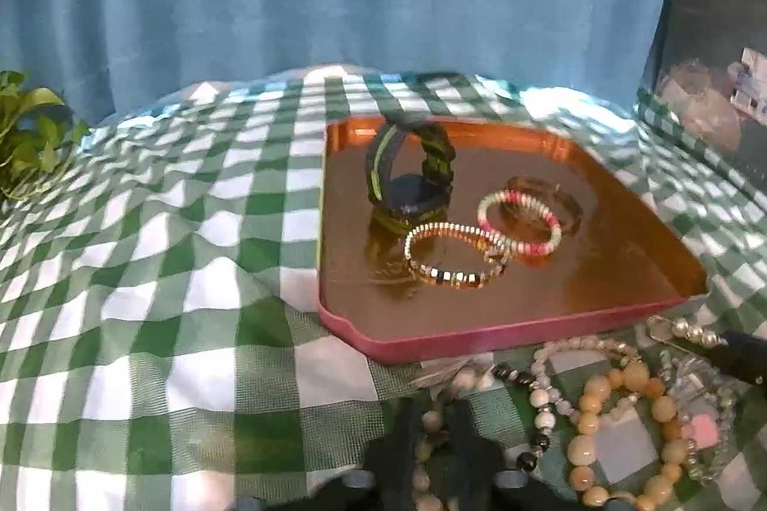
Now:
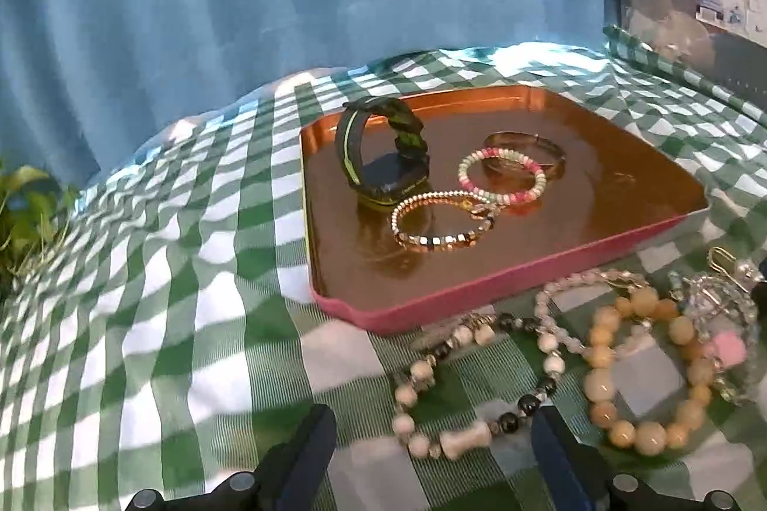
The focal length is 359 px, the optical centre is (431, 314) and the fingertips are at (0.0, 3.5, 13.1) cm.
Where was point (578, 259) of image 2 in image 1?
[580, 324]
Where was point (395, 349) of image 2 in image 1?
[392, 380]
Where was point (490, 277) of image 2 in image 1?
[496, 328]
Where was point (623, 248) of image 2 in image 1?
[623, 320]
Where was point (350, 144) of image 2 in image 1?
[382, 158]
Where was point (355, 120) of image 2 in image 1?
[392, 135]
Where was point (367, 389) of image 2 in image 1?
[358, 414]
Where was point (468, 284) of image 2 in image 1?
[475, 331]
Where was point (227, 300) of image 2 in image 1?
[223, 288]
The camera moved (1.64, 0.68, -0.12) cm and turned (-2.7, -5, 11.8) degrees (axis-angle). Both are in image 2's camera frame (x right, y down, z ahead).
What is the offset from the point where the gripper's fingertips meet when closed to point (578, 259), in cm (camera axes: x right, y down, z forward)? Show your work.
Same point in image 1: (580, 324)
Lens distortion: small
Without the rotation = (580, 324) rotated by (2.7, 5, -11.8) degrees = (615, 272)
Shift in x = 615 − 578 = 37 px
Pixels from centre = 615 − 431 = 184 px
Depth = (focal length × move right − pixels from centre × move ahead) ÷ shift = (359 × 1.64 − 184 × (-0.12)) ÷ 37 = (588.76 − (-22.08)) ÷ 37 = 610.84 ÷ 37 = 16.5 cm
Right of the camera ≈ 7.2 cm
Down from the camera ≈ -2.7 cm
Offset = (right, down, depth) − fingertips = (7.2, -2.7, 16.5) − (0.0, 3.5, 13.1) = (7.2, -6.2, 3.4) cm
Between the fingers? no
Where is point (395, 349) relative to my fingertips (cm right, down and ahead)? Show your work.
Same point in image 1: (392, 380)
Lens distortion: small
Without the rotation = (392, 380) rotated by (2.7, 5, -11.8) degrees = (436, 366)
Shift in x = 436 − 395 = 41 px
Pixels from centre = 436 − 431 = 5 px
Depth = (focal length × move right − pixels from centre × move ahead) ÷ shift = (359 × 1.64 − 5 × (-0.12)) ÷ 41 = (588.76 − (-0.6)) ÷ 41 = 589.36 ÷ 41 = 14.4 cm
Right of the camera = (x − centre x) × depth ÷ focal length = (395 − 431) × 14.4 ÷ 359 = -1.4 cm
Down from the camera = (y − centre y) × depth ÷ focal length = (349 − 314) × 14.4 ÷ 359 = 1.4 cm
Offset = (right, down, depth) − fingertips = (-1.4, 1.4, 14.4) − (0.0, 3.5, 13.1) = (-1.4, -2.1, 1.3) cm
Between the fingers? no
